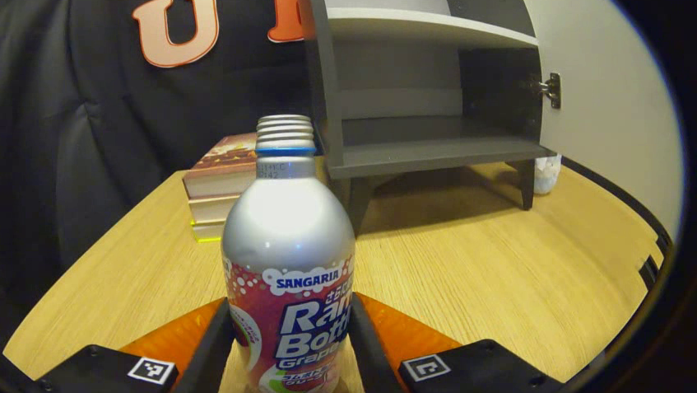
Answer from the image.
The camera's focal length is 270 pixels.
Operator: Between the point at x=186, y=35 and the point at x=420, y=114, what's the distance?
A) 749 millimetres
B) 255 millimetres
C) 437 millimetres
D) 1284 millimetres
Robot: A)
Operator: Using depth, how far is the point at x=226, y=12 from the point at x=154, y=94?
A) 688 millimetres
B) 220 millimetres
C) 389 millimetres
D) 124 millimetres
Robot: C)
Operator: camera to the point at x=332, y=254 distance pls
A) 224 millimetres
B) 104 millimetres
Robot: B)
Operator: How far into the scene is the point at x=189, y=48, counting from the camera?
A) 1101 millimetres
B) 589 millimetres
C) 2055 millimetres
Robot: B)
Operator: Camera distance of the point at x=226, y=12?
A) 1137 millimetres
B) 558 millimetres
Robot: B)
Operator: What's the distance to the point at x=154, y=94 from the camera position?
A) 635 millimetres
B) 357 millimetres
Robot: A)
